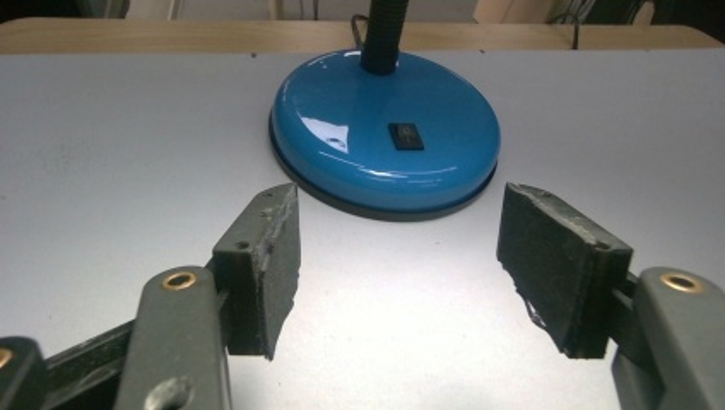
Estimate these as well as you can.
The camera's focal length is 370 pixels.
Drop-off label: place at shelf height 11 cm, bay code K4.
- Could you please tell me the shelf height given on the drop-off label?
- The shelf height given is 11 cm.
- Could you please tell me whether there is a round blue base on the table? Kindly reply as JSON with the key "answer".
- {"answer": "yes"}
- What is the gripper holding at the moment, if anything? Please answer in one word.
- Nothing
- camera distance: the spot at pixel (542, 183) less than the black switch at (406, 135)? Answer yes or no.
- no
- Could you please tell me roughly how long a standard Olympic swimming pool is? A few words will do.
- 50 metres long
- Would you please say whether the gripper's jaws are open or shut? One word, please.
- Open
